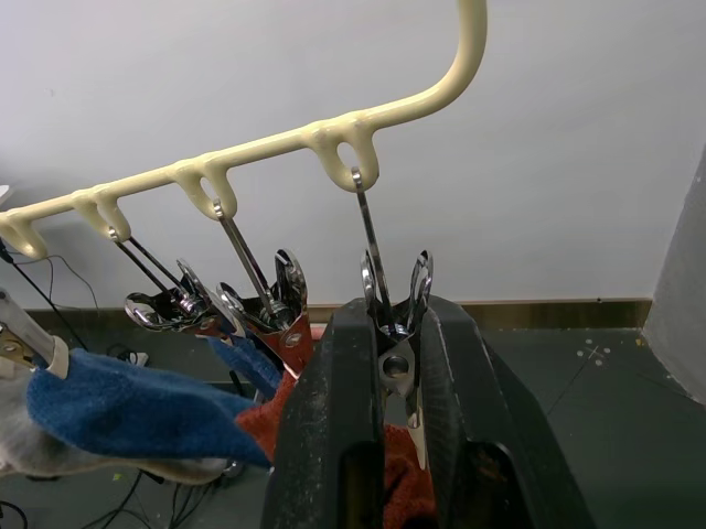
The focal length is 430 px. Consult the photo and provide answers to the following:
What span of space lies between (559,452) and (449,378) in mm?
19

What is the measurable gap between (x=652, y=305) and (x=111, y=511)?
132.4 cm

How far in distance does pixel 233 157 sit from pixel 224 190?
0.55 inches

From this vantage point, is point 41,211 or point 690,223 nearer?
point 41,211

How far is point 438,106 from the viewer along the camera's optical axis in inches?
4.73

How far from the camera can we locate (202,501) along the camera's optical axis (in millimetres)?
935

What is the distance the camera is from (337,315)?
0.087m

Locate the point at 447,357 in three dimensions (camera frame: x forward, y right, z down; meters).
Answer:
(0.073, 0.016, 0.016)

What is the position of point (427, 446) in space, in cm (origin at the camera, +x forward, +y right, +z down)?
(7.8, 1.3, 3.4)

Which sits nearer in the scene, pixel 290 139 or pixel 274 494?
pixel 274 494

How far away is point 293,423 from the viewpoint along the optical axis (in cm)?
6.5

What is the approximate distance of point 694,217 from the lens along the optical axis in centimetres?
79.7

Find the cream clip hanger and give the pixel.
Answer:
(264,142)

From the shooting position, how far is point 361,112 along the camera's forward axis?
122mm

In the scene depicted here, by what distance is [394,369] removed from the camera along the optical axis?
0.097 m

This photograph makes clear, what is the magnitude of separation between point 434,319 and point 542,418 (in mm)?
27

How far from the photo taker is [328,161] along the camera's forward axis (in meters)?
0.133
